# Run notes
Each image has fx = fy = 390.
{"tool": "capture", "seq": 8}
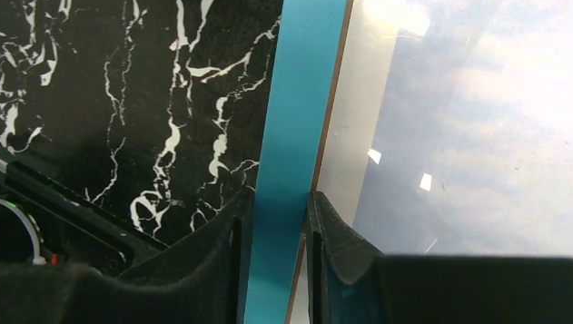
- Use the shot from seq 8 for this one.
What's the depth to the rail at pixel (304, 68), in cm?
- Approximately 12.7cm.
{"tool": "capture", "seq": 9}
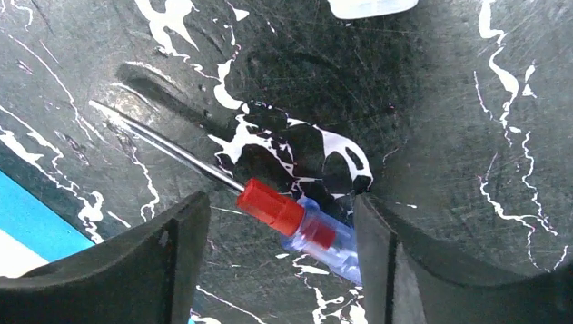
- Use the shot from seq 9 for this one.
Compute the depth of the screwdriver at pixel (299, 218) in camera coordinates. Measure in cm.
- Approximately 14.0cm.
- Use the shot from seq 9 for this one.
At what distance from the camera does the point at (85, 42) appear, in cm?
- Approximately 12.2cm.
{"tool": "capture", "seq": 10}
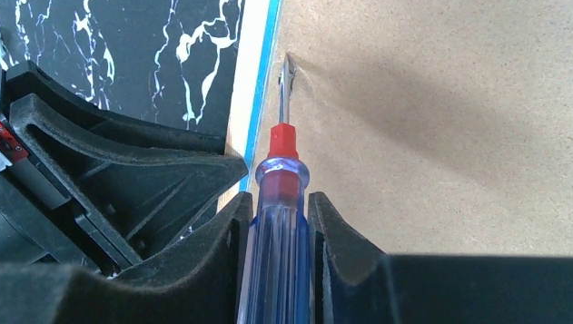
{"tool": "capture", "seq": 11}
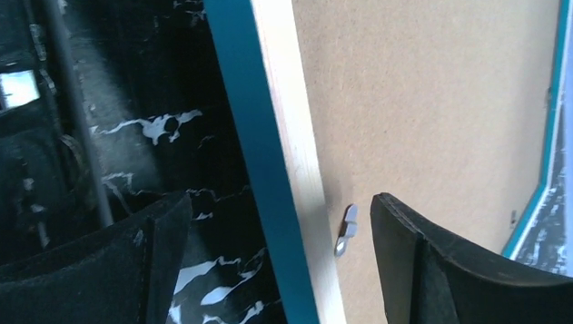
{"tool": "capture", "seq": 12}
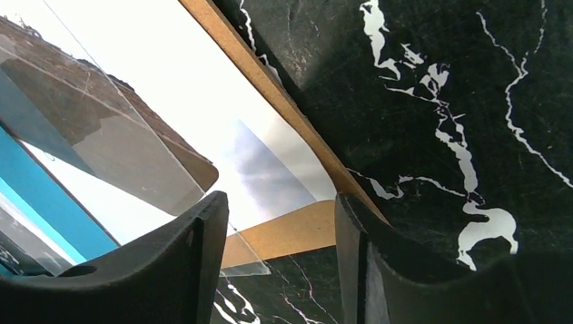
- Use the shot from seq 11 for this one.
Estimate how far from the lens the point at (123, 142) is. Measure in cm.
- Approximately 14.7cm.
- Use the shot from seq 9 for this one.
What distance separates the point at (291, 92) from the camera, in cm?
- Approximately 12.4cm.
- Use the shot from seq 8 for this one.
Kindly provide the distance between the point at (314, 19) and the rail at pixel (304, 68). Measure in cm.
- Approximately 1.5cm.
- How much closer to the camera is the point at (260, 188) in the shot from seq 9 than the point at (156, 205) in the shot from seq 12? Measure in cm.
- 7.1cm.
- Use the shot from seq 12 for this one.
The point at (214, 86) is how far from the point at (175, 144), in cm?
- Approximately 4.3cm.
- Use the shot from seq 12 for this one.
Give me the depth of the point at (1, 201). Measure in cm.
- Approximately 32.1cm.
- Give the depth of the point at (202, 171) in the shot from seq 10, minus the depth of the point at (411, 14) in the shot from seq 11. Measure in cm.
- 4.4cm.
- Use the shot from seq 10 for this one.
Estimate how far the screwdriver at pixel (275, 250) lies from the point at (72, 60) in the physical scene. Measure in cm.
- Approximately 30.5cm.
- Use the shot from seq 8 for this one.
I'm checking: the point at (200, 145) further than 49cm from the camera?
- No.
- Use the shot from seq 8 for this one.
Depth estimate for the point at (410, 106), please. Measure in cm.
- Approximately 20.4cm.
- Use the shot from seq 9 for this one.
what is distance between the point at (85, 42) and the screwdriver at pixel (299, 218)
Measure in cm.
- Approximately 9.0cm.
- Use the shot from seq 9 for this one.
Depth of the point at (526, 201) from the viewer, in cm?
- Approximately 14.1cm.
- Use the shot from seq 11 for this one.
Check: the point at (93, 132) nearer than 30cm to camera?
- Yes.
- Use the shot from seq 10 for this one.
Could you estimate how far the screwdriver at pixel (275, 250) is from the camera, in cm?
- Approximately 12.3cm.
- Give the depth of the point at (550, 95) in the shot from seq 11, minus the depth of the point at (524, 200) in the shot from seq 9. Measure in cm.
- 28.8cm.
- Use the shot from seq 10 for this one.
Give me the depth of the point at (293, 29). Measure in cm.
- Approximately 19.8cm.
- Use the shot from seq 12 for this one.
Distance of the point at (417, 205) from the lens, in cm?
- Approximately 14.2cm.
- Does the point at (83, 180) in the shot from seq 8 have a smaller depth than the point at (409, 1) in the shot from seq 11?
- No.
